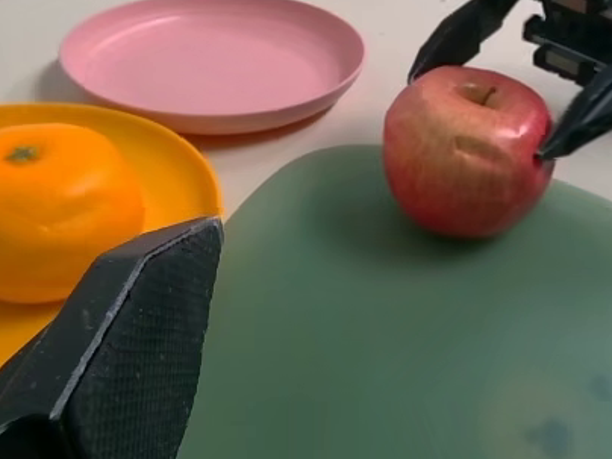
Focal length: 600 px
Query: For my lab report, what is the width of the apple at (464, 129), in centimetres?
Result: ~6.6 cm
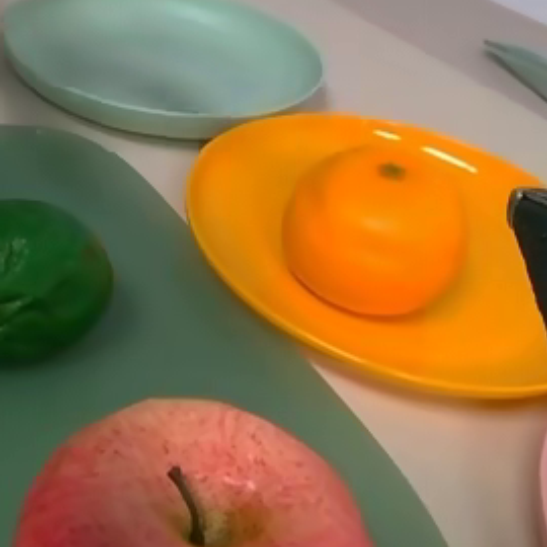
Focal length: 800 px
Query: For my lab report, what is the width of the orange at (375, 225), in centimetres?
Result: ~7.3 cm
